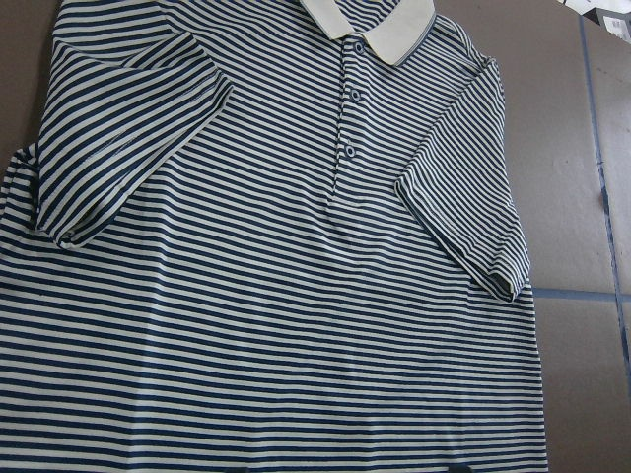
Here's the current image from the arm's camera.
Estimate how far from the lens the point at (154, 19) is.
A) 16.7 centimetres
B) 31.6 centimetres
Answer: B
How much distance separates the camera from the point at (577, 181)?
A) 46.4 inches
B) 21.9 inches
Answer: B
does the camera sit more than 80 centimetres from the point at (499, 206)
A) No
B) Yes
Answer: A
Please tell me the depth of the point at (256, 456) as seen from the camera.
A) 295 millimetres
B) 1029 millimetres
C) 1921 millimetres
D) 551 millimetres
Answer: A
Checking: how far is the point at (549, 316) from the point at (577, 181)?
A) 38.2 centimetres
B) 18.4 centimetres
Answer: B
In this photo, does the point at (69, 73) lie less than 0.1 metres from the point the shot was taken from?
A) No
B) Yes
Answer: A
